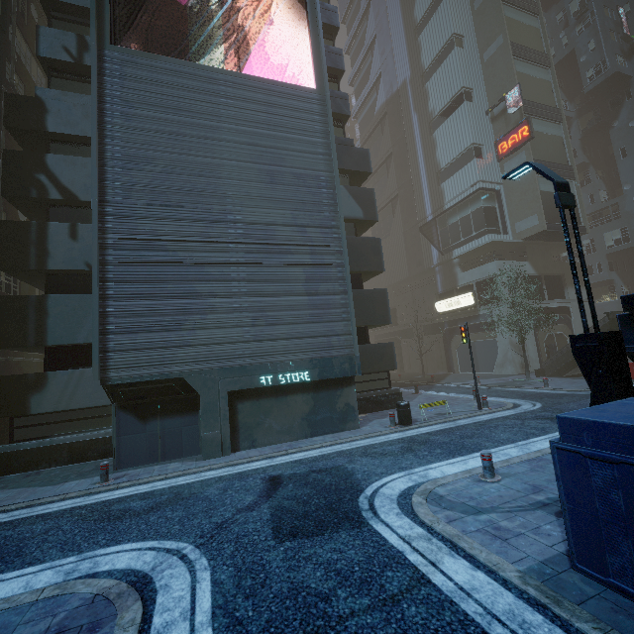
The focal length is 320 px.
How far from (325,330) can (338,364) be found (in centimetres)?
146

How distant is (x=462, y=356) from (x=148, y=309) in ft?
100

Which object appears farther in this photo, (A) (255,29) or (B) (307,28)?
(A) (255,29)

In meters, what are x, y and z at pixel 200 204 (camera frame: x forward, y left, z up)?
(11.98, 4.40, 4.25)

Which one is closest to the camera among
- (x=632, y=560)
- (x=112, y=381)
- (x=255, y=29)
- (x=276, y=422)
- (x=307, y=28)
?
(x=632, y=560)

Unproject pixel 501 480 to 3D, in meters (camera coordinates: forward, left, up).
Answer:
(7.01, -4.09, -3.63)

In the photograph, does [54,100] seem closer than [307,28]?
Yes

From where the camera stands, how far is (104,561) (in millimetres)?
5418

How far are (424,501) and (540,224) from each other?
29.7 meters

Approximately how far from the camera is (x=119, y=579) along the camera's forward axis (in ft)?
16.2

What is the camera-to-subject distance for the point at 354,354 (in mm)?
13180

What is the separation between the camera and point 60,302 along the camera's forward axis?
1253cm

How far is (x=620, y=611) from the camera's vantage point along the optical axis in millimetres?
3486

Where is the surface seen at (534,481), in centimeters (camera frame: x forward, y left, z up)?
(681, -467, -354)

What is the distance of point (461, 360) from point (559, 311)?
10.0 meters

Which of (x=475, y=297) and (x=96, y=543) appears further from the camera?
(x=475, y=297)

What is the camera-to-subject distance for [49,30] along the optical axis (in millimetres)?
13922

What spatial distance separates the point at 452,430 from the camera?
11.6 m

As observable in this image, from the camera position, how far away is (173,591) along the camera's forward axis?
449 cm

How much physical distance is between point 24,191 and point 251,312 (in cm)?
1044

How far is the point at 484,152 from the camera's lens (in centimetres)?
3062

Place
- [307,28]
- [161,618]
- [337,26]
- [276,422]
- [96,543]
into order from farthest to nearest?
[337,26] > [307,28] > [276,422] > [96,543] > [161,618]

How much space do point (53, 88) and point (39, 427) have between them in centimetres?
1454
